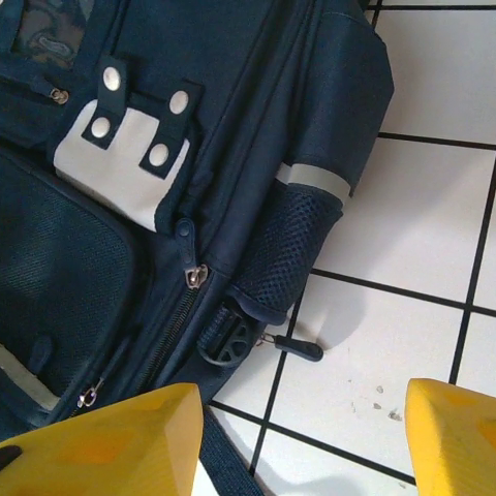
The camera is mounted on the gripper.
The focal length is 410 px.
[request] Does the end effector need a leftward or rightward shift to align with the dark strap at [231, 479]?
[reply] left
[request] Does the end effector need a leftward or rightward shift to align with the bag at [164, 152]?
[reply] left
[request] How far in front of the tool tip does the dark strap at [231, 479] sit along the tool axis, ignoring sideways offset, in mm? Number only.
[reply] 93
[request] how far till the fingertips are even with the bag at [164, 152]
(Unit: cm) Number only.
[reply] 17.3
